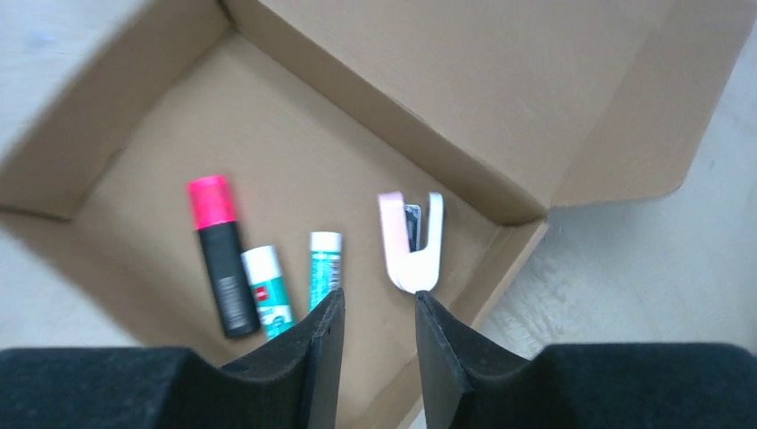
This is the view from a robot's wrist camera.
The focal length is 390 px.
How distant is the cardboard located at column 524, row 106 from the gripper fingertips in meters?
Approximately 0.154 m.
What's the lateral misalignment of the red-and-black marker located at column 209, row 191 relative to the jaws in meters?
Left 0.112 m.
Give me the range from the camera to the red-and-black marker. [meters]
Approximately 0.251 m.
